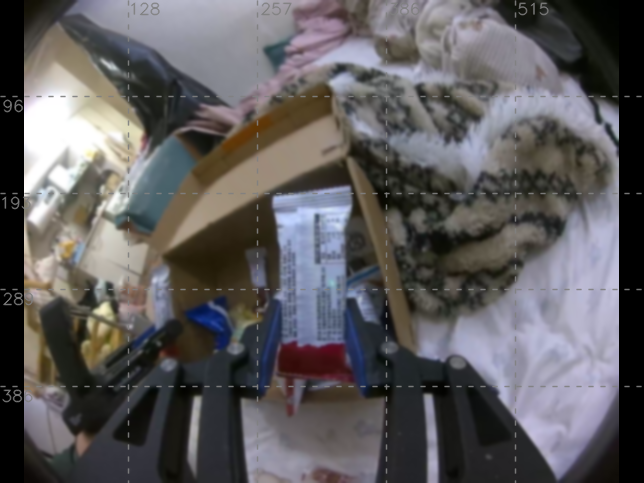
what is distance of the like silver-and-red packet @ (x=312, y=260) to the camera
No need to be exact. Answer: Somewhere near 12 centimeters.
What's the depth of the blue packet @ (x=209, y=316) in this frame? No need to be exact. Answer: It's 29 centimeters away.
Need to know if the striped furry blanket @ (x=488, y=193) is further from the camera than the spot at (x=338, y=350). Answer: yes
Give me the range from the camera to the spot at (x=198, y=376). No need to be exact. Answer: The depth is 6 centimeters.
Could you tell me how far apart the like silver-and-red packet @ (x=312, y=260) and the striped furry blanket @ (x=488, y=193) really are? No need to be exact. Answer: Close to 15 centimeters.
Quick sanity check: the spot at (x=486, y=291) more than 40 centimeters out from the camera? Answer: no
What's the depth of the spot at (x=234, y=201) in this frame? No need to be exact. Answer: About 22 centimeters.
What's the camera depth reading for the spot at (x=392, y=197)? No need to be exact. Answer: 24 centimeters or so.
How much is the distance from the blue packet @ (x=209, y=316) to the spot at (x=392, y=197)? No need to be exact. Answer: approx 28 centimeters
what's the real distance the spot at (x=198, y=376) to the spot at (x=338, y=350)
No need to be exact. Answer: That's roughly 7 centimeters.
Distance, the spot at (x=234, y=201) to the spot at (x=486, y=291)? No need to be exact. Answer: Roughly 26 centimeters in a straight line.
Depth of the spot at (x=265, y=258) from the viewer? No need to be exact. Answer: Maybe 31 centimeters.
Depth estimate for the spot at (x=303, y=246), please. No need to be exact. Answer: The depth is 12 centimeters.
